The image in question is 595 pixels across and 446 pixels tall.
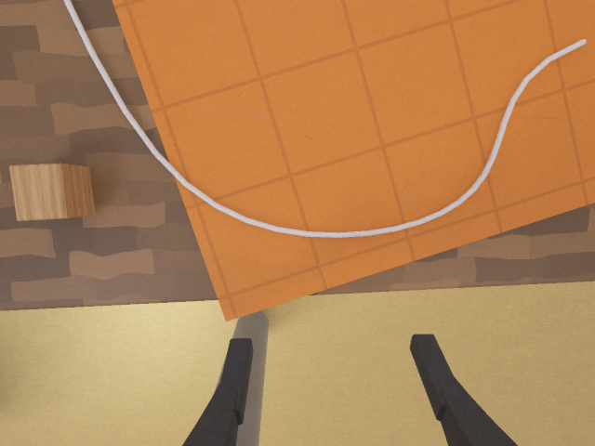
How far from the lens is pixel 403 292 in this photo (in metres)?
0.91

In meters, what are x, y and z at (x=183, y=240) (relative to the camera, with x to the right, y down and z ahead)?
(-0.071, 0.011, 0.195)

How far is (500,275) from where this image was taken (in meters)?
0.21

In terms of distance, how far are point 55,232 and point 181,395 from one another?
2.897ft

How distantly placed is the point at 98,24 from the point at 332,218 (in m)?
0.18

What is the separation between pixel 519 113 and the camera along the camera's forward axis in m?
0.20

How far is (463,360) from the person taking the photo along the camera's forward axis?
3.082ft

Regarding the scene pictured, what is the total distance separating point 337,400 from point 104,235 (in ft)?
3.06

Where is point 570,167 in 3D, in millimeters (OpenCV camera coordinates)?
(176, -36, 202)

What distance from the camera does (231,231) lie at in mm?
194

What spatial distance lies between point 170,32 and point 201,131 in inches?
2.28

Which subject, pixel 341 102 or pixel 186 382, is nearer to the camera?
pixel 341 102

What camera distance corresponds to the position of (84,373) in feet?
2.89

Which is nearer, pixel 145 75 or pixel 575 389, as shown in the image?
pixel 145 75

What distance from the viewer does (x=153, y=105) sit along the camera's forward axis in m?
0.18

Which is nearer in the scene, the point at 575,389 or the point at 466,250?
the point at 466,250

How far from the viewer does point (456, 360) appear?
3.078 feet
